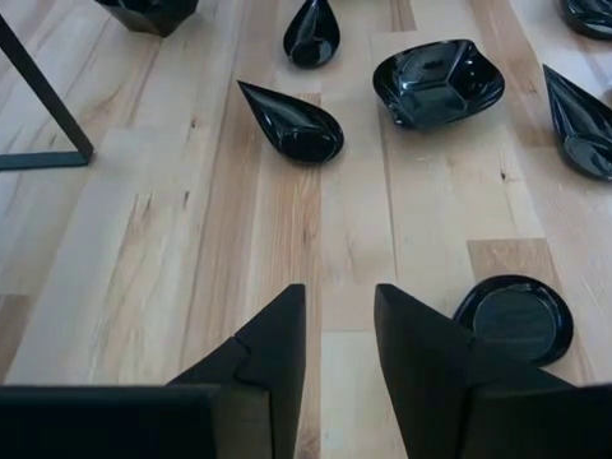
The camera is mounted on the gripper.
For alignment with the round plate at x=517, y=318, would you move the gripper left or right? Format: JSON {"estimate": "right"}
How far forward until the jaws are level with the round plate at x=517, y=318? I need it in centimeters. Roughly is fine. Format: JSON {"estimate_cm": 9}
